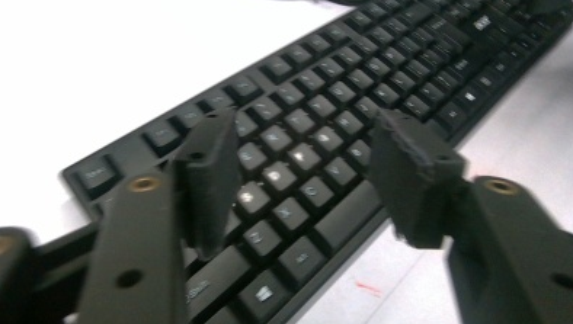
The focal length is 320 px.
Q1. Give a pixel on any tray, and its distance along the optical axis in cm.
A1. No tray visible

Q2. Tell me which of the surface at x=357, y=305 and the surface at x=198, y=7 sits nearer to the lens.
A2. surface at x=357, y=305

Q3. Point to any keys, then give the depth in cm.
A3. x=383, y=69, 22 cm

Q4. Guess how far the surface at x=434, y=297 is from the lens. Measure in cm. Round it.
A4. 17

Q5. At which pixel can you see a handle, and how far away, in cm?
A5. Handle not visible

